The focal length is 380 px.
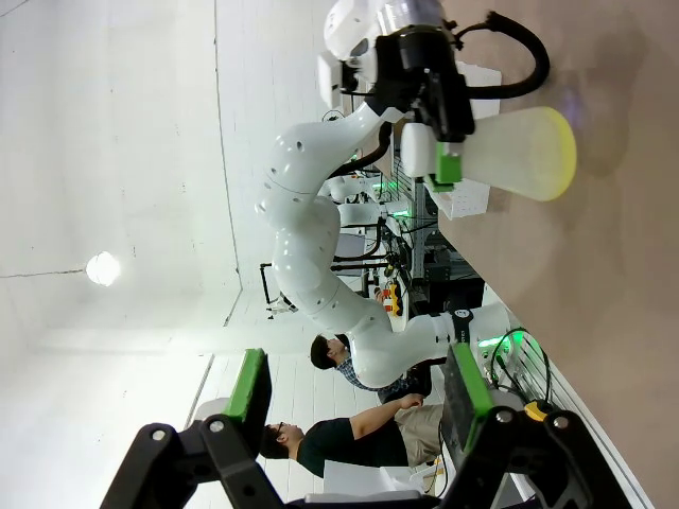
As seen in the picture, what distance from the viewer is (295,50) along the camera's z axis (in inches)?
154.27

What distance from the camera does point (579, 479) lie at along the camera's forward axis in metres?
0.070

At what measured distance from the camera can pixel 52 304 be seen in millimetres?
3696

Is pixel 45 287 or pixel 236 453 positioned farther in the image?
pixel 45 287

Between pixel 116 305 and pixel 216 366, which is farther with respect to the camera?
pixel 116 305

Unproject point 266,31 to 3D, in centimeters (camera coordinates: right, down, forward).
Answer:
(-84.0, -257.2, 376.8)

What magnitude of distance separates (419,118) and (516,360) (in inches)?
27.15

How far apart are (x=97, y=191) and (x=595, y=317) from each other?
4786 mm

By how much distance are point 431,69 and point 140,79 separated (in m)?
4.410

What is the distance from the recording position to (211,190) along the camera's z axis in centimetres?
435.5

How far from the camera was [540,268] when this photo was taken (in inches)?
20.07

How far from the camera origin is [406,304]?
2.144 m

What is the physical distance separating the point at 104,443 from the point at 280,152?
2947 millimetres

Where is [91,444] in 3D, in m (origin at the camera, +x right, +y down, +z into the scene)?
(-1.954, 1.454, 2.317)

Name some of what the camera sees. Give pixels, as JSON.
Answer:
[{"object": "flask", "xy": [508, 154]}]

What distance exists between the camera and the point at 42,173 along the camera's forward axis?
3357mm

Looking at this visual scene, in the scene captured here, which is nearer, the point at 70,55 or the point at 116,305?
the point at 70,55

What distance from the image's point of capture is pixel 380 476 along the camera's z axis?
1.232 meters
